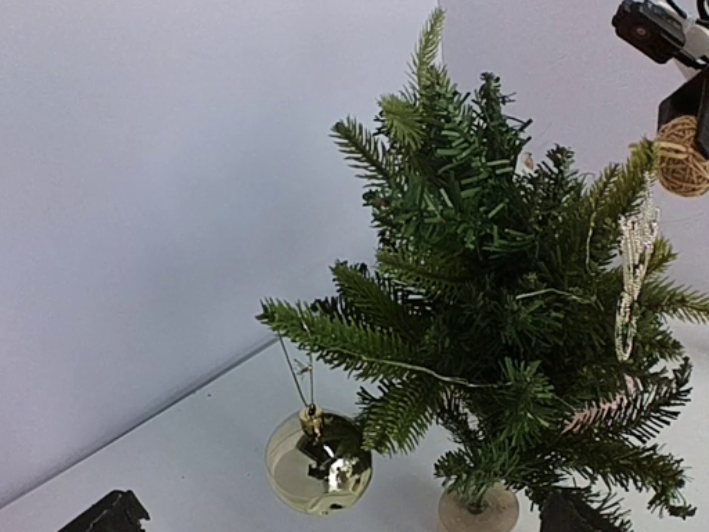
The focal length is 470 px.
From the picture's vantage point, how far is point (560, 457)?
0.826ft

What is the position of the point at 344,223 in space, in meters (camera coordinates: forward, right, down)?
(0.790, -0.017, -0.071)

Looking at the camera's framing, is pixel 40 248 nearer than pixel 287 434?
No

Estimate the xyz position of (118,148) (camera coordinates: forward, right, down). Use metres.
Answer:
(0.480, -0.267, -0.135)

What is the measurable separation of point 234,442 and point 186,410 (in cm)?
9.7

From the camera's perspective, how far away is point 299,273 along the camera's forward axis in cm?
74.3

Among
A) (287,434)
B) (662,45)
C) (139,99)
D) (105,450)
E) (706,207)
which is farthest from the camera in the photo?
(706,207)

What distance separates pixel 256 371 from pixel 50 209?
35.5 centimetres

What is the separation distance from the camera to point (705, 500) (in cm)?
36.5

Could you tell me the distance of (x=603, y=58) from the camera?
26.30 inches

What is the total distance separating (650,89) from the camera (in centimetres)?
63.4

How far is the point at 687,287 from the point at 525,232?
72.7 cm

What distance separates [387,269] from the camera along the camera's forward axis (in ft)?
0.669

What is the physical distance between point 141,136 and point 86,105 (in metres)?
0.078

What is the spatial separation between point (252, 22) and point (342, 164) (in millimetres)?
273

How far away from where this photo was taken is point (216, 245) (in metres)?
0.615

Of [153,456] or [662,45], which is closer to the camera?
[662,45]

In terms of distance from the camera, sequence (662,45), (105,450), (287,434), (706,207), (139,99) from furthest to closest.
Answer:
(706,207) → (105,450) → (139,99) → (662,45) → (287,434)

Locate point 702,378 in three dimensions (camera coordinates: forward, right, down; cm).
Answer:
(52.1, 48.6, 15.2)

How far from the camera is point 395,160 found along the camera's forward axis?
0.222m

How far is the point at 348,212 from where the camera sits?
79.0cm

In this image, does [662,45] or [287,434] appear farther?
[662,45]

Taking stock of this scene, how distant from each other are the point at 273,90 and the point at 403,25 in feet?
1.030
